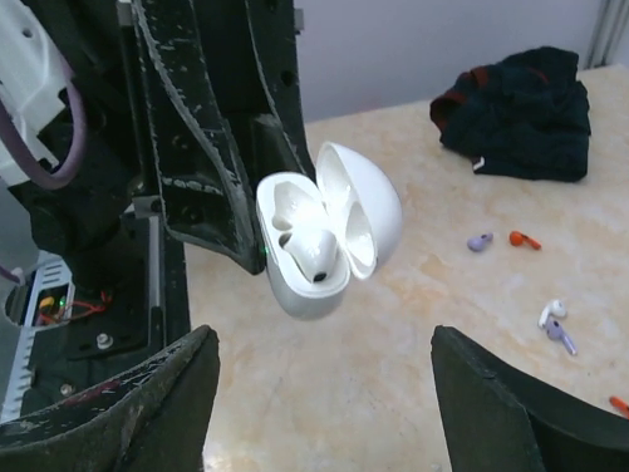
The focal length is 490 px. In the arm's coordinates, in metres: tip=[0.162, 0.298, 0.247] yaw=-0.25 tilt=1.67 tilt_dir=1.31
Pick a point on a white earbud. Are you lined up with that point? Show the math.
White earbud: at (311, 246)
Spot straight below the gripper: (329, 336)
Offset right in the picture: about -0.004 m
Offset up in the picture: about 0.011 m
Picture right, in the arm's axes = (cos(yaw), sin(yaw)) = (cos(-0.25), sin(-0.25)) = (0.969, -0.247)
Picture up, in the arm's axes = (-sin(yaw), cos(yaw)) = (0.247, 0.969)
Move = offset right * picture right + offset up * picture up = -0.004 * (0.969, -0.247) + 0.011 * (0.247, 0.969) = (-0.001, 0.012) m
New position = tip + move = (0.162, 0.298) + (-0.001, 0.012) = (0.161, 0.310) m
Distance to move = sqrt((-0.001)^2 + 0.012^2) = 0.012 m
Lined up (within 0.02 m)? 0.012 < 0.02, so yes
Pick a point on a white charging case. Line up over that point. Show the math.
White charging case: at (354, 202)
Spot straight below the gripper: (329, 336)
Offset right in the picture: about 0.009 m
Offset up in the picture: about 0.021 m
Picture right, in the arm's axes = (cos(yaw), sin(yaw)) = (cos(-0.25), sin(-0.25)) = (0.969, -0.247)
Picture up, in the arm's axes = (-sin(yaw), cos(yaw)) = (0.247, 0.969)
Move = offset right * picture right + offset up * picture up = 0.009 * (0.969, -0.247) + 0.021 * (0.247, 0.969) = (0.014, 0.018) m
New position = tip + move = (0.162, 0.298) + (0.014, 0.018) = (0.176, 0.316) m
Distance to move = sqrt(0.014^2 + 0.018^2) = 0.023 m
Already lined up (within 0.02 m)? 0.023 >= 0.02, so no
